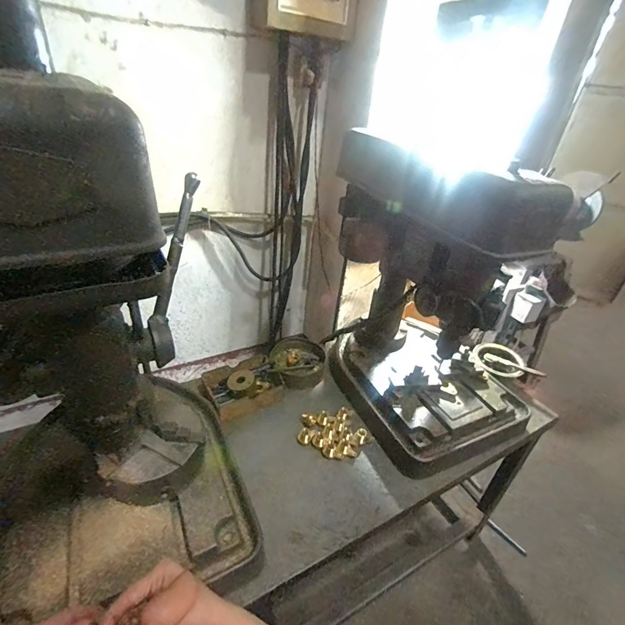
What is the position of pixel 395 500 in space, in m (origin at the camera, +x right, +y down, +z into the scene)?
(0.165, 0.373, 0.705)

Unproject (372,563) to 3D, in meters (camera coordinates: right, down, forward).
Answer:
(0.198, 0.828, 1.177)

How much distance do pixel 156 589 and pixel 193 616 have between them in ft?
0.154

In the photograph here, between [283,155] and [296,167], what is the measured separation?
0.064 m

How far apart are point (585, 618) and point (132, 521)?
1.541 metres

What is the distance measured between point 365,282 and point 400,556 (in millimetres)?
997

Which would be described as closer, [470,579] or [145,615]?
[145,615]

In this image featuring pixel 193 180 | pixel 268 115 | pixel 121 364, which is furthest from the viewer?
pixel 268 115

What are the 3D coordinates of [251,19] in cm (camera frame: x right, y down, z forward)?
(-18.6, -88.9, 108.0)

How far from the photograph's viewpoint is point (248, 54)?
1132 mm

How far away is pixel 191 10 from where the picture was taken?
3.352 ft

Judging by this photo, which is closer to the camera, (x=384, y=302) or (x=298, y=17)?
(x=384, y=302)

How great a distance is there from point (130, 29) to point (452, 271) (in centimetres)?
108.6

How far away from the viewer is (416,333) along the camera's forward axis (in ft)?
3.582

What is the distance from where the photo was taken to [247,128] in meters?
1.264

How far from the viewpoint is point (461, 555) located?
50.35 inches

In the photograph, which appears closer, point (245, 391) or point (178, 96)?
point (245, 391)

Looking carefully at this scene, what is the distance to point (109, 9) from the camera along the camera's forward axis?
0.947m

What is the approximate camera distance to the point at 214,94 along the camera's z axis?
1178 mm

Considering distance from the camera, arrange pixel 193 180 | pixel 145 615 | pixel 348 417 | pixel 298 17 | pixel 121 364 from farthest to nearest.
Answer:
pixel 298 17
pixel 348 417
pixel 121 364
pixel 193 180
pixel 145 615

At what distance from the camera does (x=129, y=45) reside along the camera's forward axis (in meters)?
1.005

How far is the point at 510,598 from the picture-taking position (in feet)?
3.662

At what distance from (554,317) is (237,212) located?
172.5cm
